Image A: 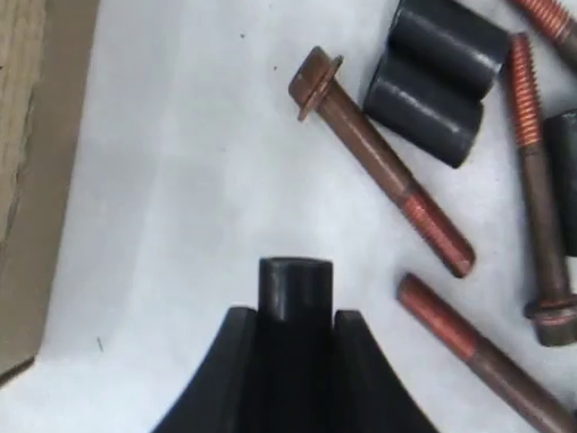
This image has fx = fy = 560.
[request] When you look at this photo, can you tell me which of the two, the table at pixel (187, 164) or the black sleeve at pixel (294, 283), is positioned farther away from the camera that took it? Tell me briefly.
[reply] The table, I'd say.
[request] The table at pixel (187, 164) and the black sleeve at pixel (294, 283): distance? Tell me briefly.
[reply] Close to 4.4 inches.
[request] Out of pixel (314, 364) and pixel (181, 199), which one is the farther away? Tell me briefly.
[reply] Pixel (181, 199), by depth.
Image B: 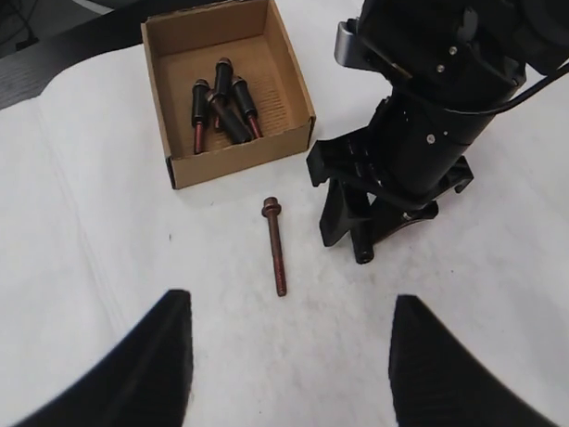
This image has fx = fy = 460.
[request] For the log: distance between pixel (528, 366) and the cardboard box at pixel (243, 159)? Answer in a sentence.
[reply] I'd say 10.9 inches.
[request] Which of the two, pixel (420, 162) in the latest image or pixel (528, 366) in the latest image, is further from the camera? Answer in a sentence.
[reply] Pixel (528, 366) in the latest image is farther.
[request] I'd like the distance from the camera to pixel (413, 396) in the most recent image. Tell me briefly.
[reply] Around 4.1 inches.
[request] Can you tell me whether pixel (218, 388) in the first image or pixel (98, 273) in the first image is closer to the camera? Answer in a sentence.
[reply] Pixel (218, 388) in the first image is the nearer one.
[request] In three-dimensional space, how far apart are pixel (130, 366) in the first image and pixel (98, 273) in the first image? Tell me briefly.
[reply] Roughly 1.5 inches in a straight line.
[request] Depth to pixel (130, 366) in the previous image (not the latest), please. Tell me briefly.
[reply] Looks like 8.7 inches.
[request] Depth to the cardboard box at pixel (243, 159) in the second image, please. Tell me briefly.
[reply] Roughly 15.5 inches.
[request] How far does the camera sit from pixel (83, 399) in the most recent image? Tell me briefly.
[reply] About 3.0 inches from the camera.
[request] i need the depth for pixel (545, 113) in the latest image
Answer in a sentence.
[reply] It's roughly 17.8 inches from the lens.
